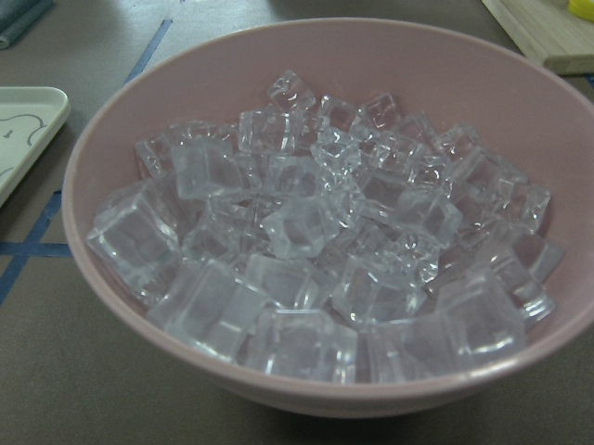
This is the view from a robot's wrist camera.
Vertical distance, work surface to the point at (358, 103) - 0.06m
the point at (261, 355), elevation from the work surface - 0.07m
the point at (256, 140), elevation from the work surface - 0.06m
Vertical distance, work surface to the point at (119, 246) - 0.08m
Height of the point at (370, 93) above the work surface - 0.06m
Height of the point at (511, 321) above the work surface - 0.07m
